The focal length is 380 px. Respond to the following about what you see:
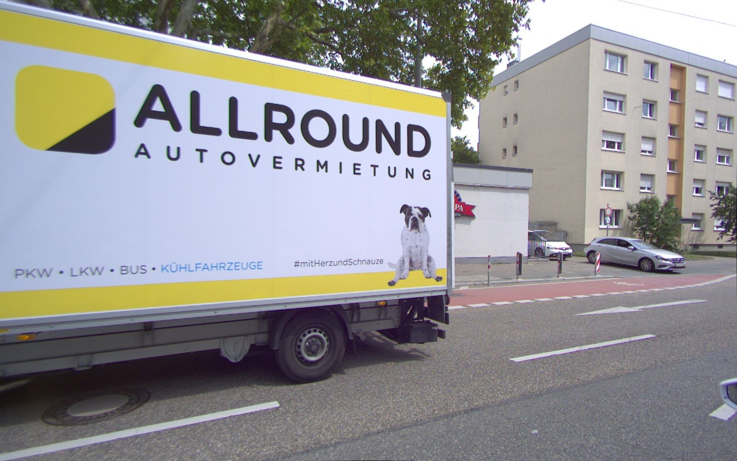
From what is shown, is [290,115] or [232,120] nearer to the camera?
[232,120]

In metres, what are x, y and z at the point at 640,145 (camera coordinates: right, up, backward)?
(21.11, 6.59, -29.60)

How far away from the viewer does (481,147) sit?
4695 millimetres

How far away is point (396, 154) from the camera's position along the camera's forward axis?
4.12m

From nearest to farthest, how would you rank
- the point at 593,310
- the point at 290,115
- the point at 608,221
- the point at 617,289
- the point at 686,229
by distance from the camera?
the point at 290,115 → the point at 593,310 → the point at 617,289 → the point at 608,221 → the point at 686,229

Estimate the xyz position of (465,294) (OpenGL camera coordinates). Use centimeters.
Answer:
(124, -76, -496)

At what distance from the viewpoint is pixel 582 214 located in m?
27.2

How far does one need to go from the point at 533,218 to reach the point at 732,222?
14.7 m

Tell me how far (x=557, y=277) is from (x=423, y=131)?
11.0m

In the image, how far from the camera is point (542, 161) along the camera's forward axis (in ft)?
100.0

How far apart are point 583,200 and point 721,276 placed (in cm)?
1343

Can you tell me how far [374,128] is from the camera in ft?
13.2

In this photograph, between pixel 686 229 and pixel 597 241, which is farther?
pixel 686 229

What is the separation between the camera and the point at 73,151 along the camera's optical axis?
3.07 m

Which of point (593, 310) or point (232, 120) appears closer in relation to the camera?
point (232, 120)

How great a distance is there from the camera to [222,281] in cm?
333

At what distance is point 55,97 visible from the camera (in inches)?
114

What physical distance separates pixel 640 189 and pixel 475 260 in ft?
104

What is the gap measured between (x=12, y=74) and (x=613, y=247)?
21.8 metres

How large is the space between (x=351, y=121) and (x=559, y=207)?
29.1 meters

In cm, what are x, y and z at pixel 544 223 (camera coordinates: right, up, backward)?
(1380, 74, -3008)

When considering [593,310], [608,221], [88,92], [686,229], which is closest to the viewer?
[88,92]

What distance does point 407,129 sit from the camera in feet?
13.9
